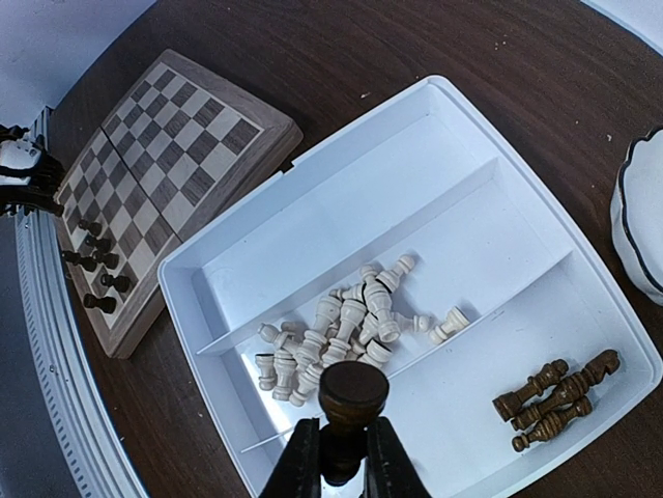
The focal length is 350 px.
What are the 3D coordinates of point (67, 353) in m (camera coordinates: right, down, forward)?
(-0.333, 0.132, 0.333)

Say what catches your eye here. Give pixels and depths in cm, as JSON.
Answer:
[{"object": "white divided tray", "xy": [312, 249], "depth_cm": 27.2}]

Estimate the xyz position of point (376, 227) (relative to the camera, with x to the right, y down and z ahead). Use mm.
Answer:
(30, -14, 262)

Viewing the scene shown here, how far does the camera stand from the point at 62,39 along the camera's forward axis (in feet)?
1.584

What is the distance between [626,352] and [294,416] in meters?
0.236

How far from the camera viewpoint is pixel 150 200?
1.027ft

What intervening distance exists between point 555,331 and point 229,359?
0.245 meters

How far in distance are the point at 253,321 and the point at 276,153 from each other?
14.4 centimetres

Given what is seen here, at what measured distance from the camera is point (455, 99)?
23.1 centimetres

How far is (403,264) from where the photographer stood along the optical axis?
23.9 centimetres

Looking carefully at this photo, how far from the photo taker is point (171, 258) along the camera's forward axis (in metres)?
0.264

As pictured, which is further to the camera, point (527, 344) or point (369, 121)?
point (369, 121)

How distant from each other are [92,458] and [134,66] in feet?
1.875

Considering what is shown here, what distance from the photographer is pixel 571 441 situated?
0.155 m

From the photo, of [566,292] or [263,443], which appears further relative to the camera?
[263,443]

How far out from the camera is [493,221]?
23.5 centimetres

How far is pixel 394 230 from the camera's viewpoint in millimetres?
237

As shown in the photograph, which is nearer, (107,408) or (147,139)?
(107,408)
